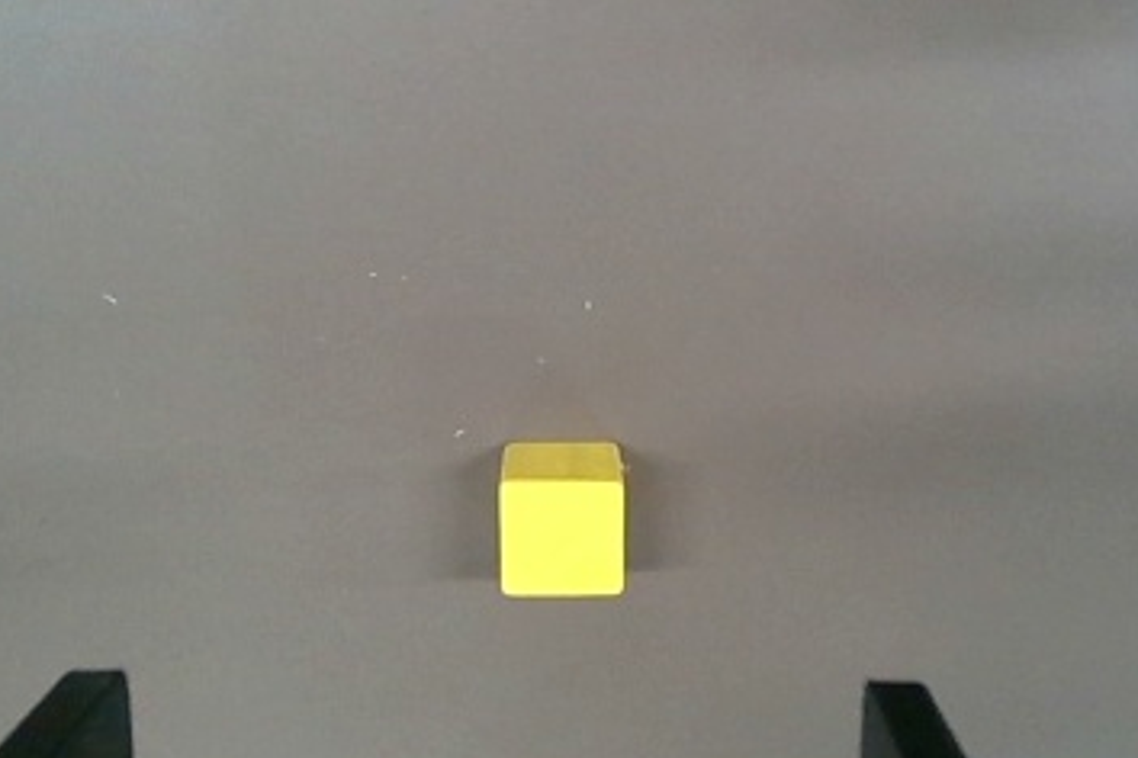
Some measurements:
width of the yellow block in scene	0.051m
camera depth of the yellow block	0.495m
